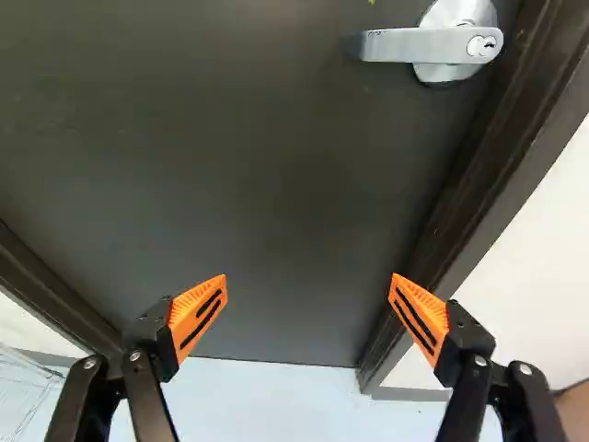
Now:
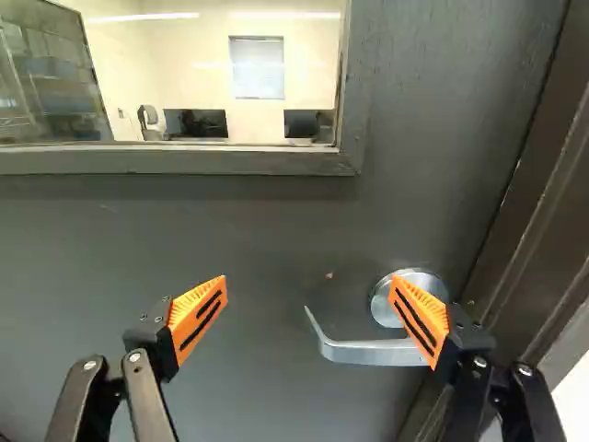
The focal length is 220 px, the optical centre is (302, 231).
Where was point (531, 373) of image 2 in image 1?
on the gripper
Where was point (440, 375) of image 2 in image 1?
on the gripper
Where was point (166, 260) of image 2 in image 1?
out of view
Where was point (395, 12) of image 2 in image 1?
out of view
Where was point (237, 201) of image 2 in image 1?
out of view
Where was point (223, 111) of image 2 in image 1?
out of view
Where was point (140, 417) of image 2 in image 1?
on the gripper
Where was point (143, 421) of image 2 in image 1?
on the gripper
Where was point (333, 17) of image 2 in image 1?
out of view
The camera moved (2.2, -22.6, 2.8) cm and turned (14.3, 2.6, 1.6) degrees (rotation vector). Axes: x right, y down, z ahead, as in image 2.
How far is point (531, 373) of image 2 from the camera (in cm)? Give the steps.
In image 1: it moves with the camera, so can't triangulate
Depth ≈ 9.4 cm
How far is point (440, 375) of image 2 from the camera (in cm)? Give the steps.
In image 1: it moves with the camera, so can't triangulate
Depth ≈ 11.6 cm
